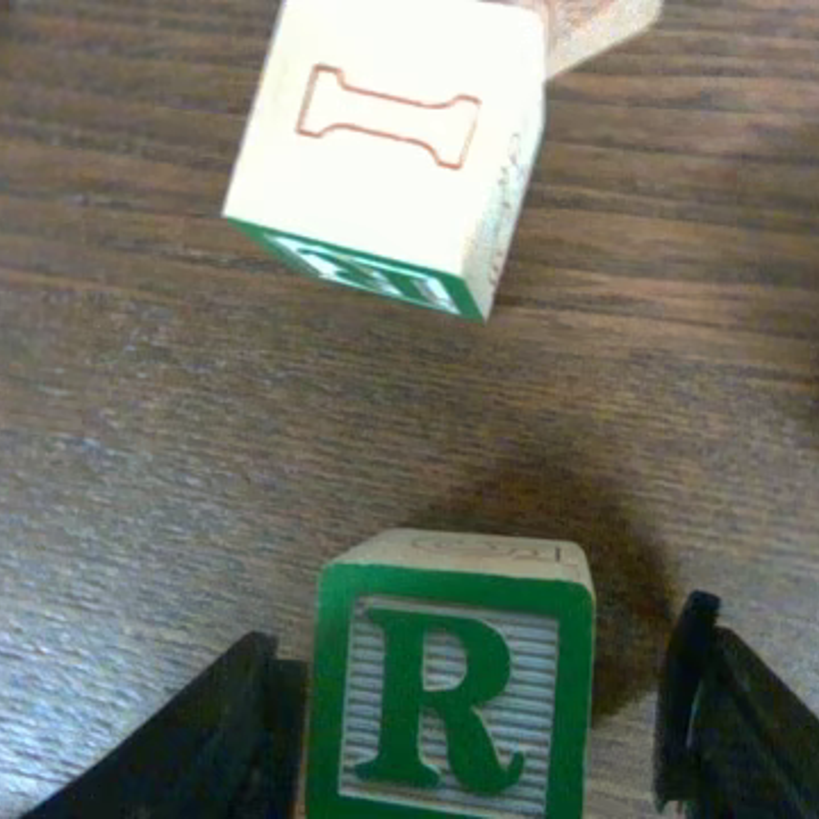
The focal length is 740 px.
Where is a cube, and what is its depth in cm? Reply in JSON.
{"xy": [453, 633], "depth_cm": 7.8}
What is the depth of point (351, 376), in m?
0.11
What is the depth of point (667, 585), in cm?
10.6
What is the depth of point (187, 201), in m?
0.12
